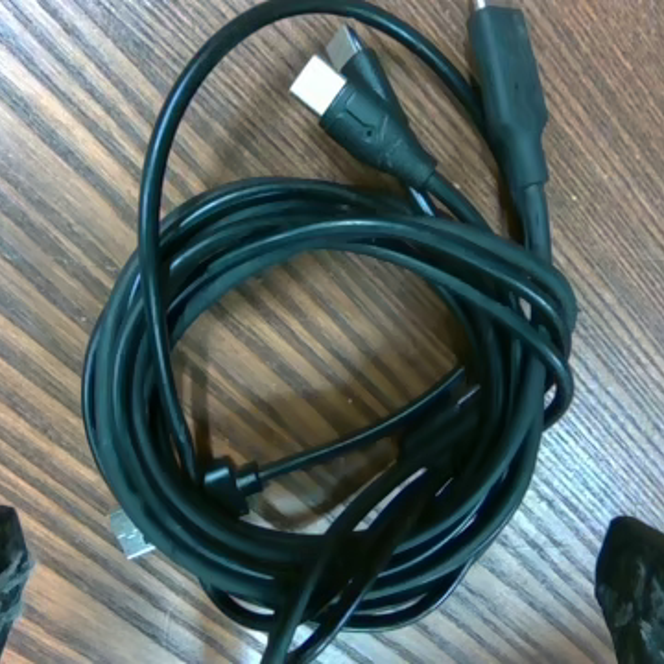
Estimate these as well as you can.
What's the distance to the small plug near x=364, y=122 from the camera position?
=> Around 11.4 cm
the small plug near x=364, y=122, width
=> Around 1.1 cm
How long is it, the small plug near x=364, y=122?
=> Around 3.2 cm
